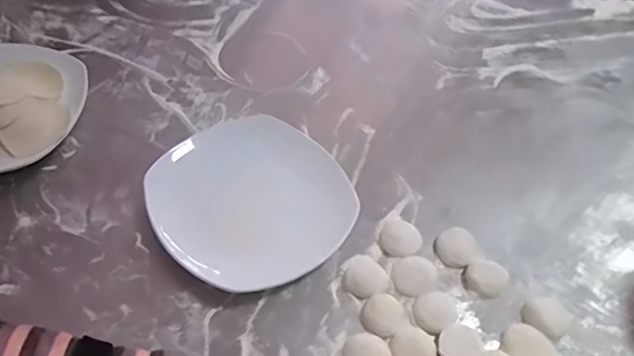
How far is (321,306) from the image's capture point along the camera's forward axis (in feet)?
1.476

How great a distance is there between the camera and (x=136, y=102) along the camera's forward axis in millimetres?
565

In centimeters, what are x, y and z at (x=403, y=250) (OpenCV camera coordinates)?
(7.4, 6.5, 48.6)

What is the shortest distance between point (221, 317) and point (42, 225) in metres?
0.189

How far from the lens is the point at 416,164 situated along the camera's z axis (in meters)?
0.563

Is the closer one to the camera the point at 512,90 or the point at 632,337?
the point at 632,337

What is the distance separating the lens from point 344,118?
590mm

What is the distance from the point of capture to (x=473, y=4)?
73.8 centimetres

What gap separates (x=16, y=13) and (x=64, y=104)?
9.16 inches

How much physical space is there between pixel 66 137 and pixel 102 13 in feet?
0.712

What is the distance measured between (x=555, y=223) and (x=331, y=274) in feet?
0.753

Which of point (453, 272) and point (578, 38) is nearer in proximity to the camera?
point (453, 272)

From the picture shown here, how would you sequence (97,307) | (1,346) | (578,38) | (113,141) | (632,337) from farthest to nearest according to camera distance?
1. (578,38)
2. (113,141)
3. (632,337)
4. (97,307)
5. (1,346)

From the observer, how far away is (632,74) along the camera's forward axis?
2.220 ft

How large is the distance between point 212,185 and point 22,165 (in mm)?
189

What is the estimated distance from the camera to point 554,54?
69.2cm

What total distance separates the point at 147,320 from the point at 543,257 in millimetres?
356

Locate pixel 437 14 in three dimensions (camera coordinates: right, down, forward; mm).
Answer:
(149, -209, 721)

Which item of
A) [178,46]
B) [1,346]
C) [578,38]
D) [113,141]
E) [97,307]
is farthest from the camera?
[578,38]

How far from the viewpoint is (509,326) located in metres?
0.454

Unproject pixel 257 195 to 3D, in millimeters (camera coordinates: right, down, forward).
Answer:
(-58, 17, 501)

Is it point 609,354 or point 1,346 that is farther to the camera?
point 609,354

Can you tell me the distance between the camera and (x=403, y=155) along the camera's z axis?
0.568m
